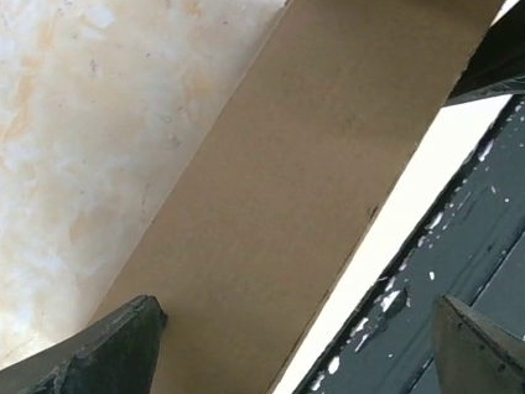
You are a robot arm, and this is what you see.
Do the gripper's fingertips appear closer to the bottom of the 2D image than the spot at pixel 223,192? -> Yes.
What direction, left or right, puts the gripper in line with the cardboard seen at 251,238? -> Hmm, left.
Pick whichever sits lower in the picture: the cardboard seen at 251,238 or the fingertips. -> In the picture, the fingertips appear lower than the cardboard seen at 251,238.
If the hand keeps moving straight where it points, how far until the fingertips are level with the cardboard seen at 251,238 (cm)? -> 1.8 cm in the pointing direction.
